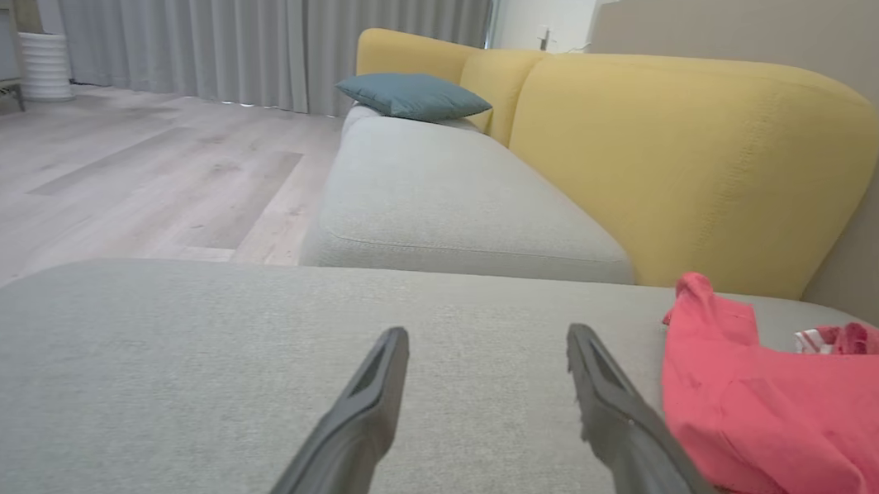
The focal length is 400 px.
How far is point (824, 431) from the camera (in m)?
0.218
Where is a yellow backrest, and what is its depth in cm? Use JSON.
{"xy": [710, 154], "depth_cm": 62.8}
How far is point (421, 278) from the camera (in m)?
0.430
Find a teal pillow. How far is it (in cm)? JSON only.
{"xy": [416, 97], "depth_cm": 154.7}
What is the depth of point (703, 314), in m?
0.348
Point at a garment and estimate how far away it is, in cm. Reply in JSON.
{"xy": [853, 445], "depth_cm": 20.7}
